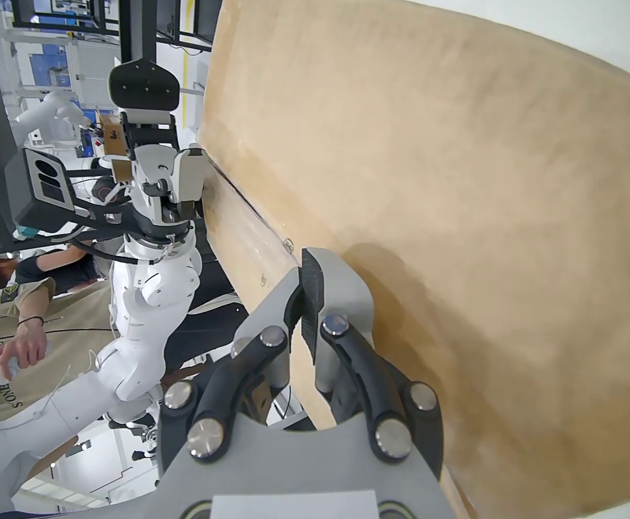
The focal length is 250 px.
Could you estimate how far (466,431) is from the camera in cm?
10.2

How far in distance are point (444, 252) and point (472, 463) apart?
0.089 m

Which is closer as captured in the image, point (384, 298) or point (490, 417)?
point (490, 417)

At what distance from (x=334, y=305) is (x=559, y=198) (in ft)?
0.257

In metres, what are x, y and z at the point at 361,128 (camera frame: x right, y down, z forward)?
(0.021, -0.060, 0.113)

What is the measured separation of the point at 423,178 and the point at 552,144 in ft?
0.131

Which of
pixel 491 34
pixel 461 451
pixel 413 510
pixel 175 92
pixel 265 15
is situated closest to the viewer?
pixel 413 510

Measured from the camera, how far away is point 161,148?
252 millimetres

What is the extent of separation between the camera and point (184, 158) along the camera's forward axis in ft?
0.685

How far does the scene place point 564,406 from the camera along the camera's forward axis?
0.075 meters

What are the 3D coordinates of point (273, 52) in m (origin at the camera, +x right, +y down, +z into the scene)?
(-0.027, -0.133, 0.152)

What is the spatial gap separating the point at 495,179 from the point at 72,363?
0.834 m

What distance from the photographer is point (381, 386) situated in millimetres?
65

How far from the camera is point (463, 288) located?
93 millimetres

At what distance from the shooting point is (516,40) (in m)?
0.068

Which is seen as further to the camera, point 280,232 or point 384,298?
point 280,232

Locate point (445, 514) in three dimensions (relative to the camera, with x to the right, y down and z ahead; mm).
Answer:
(25, 48, 46)

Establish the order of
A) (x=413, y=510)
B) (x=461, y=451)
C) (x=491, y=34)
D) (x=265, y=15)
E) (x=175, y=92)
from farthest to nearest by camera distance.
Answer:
(x=175, y=92)
(x=265, y=15)
(x=461, y=451)
(x=491, y=34)
(x=413, y=510)

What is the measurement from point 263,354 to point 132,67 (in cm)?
29.7

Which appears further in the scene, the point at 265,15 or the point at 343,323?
the point at 265,15

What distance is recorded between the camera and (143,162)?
0.775ft

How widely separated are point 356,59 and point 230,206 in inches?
6.79

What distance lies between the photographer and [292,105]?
0.150 m
